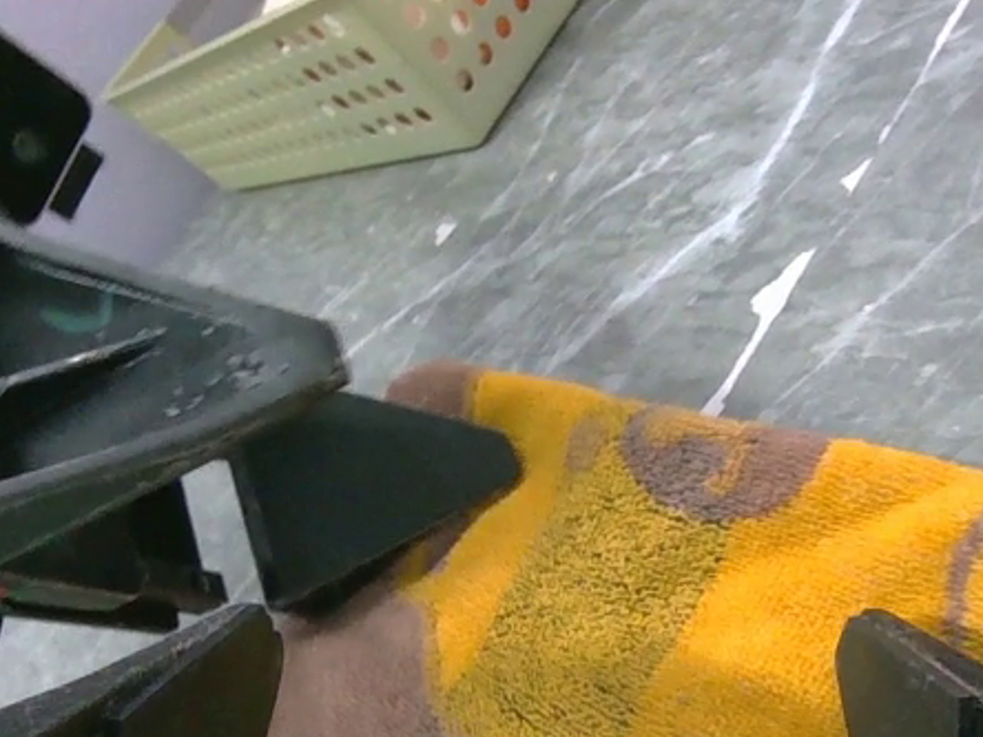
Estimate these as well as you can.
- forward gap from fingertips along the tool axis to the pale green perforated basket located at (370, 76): 289 mm
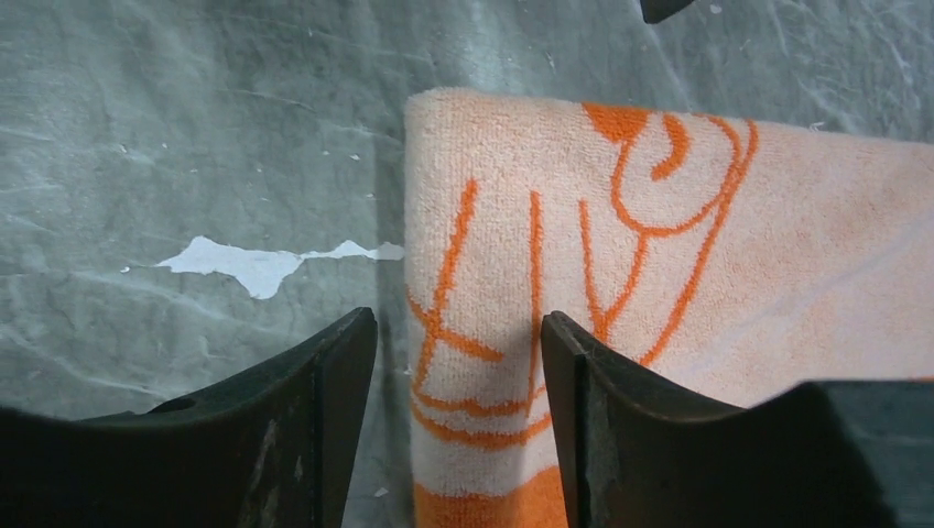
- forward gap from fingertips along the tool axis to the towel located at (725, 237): 47 mm
